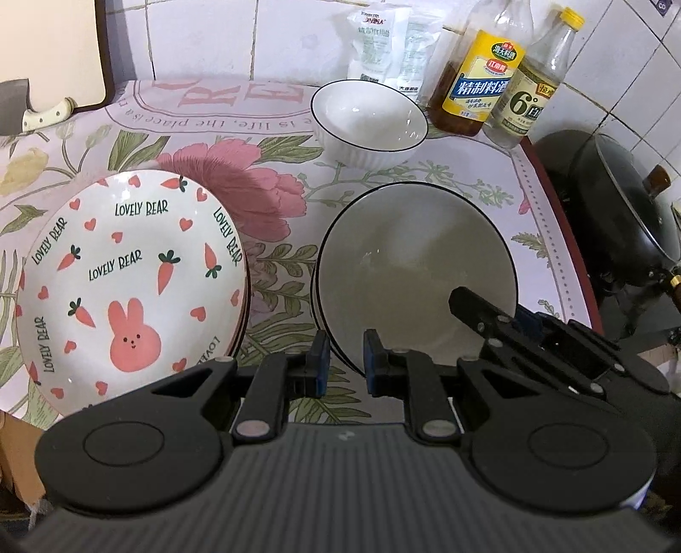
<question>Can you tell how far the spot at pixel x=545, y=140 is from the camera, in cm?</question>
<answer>About 47.1 centimeters.</answer>
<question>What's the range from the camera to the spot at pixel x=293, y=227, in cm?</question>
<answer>About 27.7 centimeters.</answer>
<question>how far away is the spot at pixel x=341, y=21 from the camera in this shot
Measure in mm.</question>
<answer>About 311 millimeters.</answer>
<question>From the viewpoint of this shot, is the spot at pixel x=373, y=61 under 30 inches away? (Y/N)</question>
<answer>Y.</answer>
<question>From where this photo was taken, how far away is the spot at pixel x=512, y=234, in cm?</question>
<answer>About 33.7 centimeters.</answer>
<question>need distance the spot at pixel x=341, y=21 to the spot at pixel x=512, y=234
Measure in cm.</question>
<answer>About 33.3 centimeters.</answer>
